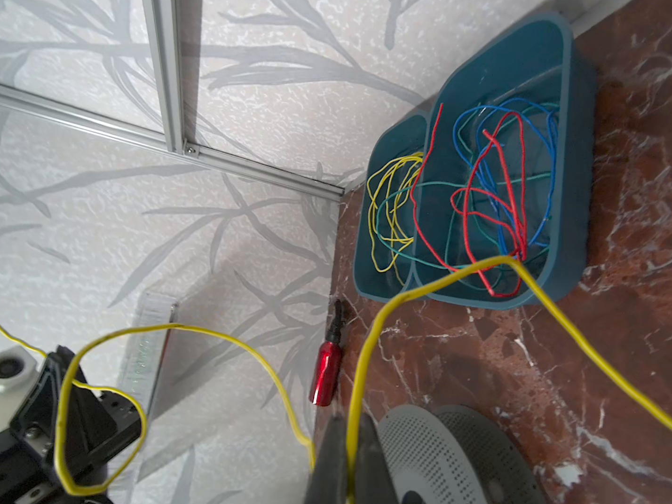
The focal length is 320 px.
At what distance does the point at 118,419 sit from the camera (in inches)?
11.55

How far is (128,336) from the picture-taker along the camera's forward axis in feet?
2.169

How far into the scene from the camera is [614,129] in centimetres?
25.7

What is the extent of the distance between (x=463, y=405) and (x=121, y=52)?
650 millimetres

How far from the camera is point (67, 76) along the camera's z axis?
1.802 ft

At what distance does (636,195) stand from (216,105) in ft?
1.958

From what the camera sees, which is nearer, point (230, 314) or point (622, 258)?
point (622, 258)

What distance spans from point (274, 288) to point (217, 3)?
0.547 meters

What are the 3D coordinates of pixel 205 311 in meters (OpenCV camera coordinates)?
(-0.290, 0.124, 0.722)

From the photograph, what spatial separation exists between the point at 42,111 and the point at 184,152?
0.250 metres

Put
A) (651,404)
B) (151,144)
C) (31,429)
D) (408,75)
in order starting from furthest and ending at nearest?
1. (151,144)
2. (408,75)
3. (31,429)
4. (651,404)

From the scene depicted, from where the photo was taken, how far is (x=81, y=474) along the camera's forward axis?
26.3cm

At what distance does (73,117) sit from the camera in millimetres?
638

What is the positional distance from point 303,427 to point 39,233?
0.665 metres

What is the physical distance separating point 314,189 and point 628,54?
25.34 inches

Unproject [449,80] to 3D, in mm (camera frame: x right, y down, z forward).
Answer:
(130, -184, 358)

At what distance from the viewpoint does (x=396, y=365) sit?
48.2 centimetres

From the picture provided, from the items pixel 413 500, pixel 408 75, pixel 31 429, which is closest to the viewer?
pixel 31 429

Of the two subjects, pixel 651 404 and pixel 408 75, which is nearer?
pixel 651 404

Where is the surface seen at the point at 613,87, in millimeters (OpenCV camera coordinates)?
(238, -132, 261)

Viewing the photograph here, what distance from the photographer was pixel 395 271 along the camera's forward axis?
509 mm

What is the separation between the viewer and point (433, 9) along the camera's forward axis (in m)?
0.344

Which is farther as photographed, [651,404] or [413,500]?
[413,500]
